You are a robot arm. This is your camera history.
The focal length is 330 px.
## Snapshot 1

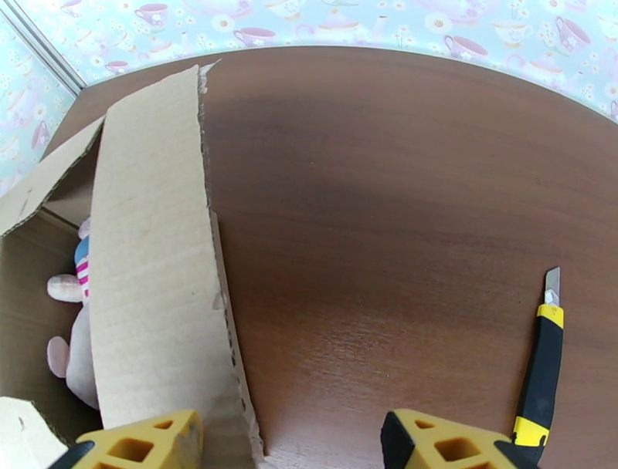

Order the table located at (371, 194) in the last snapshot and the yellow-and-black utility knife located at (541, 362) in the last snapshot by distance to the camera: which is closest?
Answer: the yellow-and-black utility knife
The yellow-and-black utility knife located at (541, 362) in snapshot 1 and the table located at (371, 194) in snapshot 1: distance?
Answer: 0.218 meters
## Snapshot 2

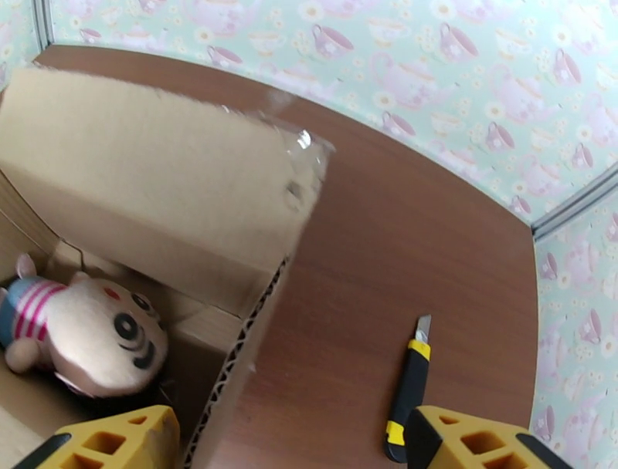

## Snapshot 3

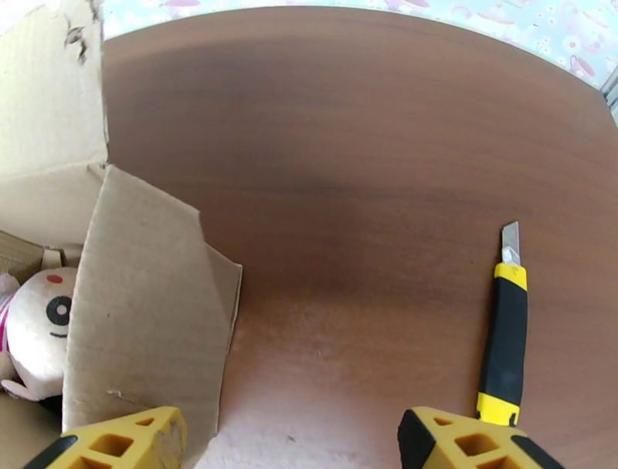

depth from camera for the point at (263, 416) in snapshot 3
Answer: 0.211 meters
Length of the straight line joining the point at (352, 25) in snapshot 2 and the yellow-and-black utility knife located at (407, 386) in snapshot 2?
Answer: 0.479 meters
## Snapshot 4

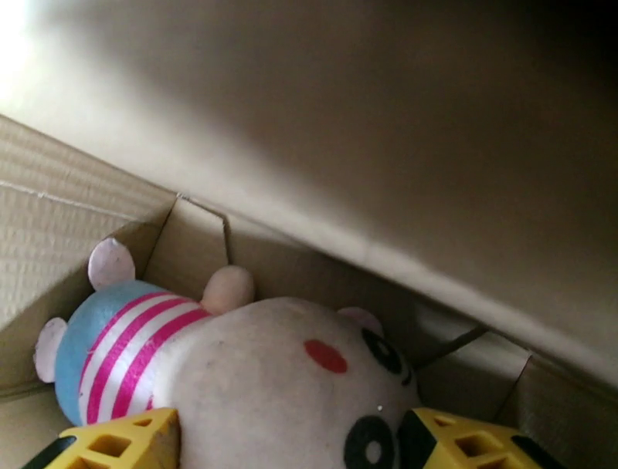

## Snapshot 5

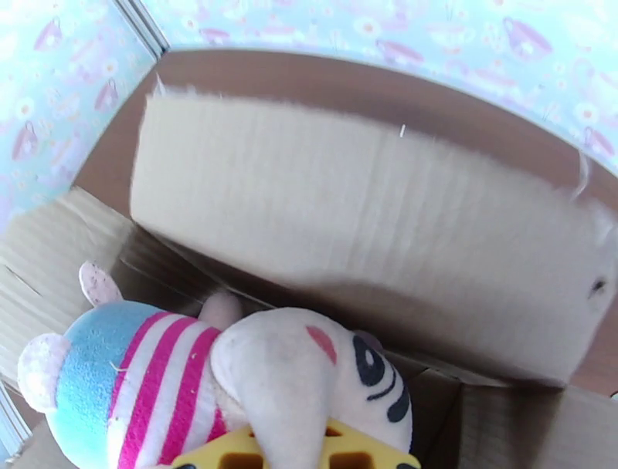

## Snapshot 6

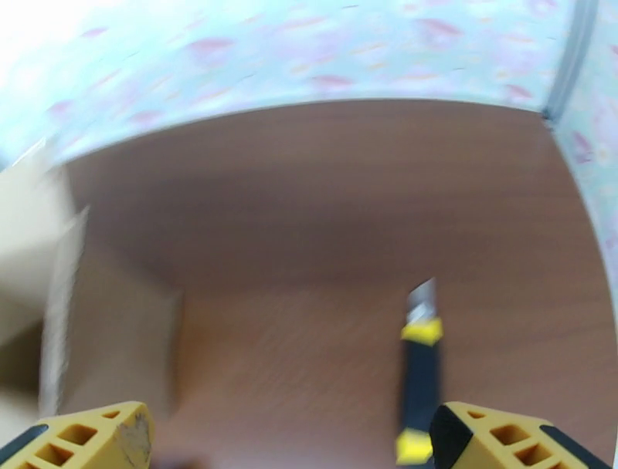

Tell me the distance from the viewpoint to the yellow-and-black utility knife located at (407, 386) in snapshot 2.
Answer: 0.324 meters
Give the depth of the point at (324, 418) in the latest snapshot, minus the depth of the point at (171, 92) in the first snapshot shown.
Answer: 0.116 meters
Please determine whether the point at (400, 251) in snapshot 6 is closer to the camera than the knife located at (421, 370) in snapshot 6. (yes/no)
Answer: no
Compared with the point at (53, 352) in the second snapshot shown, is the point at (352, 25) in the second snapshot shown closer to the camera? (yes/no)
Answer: no
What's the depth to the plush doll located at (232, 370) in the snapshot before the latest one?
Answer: 0.084 meters
